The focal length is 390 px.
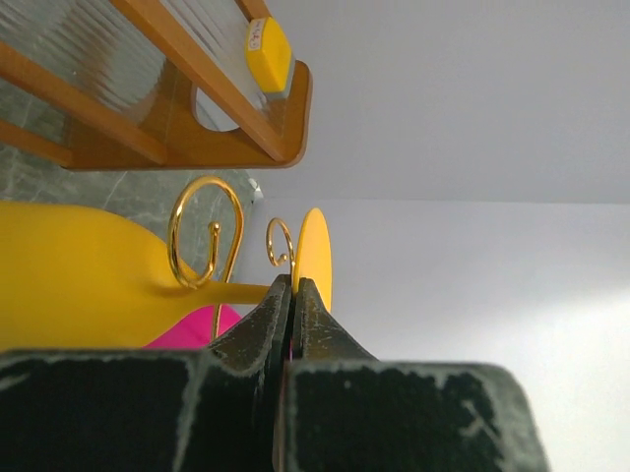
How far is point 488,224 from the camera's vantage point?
2.759ft

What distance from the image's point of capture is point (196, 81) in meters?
0.234

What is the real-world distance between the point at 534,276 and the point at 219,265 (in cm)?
65.4

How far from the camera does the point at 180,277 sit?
0.166 metres

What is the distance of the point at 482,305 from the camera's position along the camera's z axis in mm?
783

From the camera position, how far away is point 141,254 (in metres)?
0.165

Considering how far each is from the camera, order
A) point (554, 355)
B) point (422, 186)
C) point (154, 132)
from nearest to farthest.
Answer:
point (154, 132) < point (554, 355) < point (422, 186)

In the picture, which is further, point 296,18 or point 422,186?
point 422,186

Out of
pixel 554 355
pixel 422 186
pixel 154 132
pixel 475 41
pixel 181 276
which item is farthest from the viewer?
pixel 422 186

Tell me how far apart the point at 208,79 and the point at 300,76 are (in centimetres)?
15.9

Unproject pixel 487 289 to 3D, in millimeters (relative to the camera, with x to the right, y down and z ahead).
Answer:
(359, 105, 792)

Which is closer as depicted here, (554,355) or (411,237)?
(554,355)

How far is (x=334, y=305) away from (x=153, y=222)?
1.382 feet

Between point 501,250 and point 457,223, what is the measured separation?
0.107 meters

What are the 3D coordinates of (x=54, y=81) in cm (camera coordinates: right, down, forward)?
(-19.2, -11.7, 28.1)

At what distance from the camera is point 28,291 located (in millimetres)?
143

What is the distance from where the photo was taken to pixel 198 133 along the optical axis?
1.303ft

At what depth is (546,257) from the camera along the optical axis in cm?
78.8

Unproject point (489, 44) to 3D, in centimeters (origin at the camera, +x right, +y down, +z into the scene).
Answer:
(23.8, -26.3, 51.7)

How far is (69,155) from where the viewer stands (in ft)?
1.458

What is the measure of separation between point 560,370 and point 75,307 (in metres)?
0.820

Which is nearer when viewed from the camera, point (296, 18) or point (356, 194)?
point (296, 18)

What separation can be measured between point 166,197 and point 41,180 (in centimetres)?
21.9
